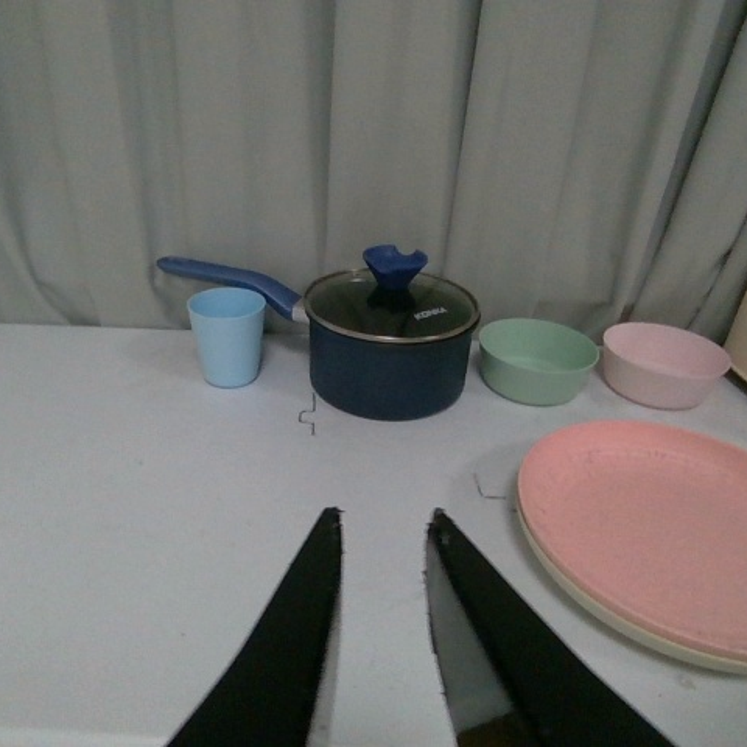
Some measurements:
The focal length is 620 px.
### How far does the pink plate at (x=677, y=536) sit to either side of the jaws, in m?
It comes to 0.256 m to the right.

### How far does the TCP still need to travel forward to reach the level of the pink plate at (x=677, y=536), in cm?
I'd say 25.5 cm.

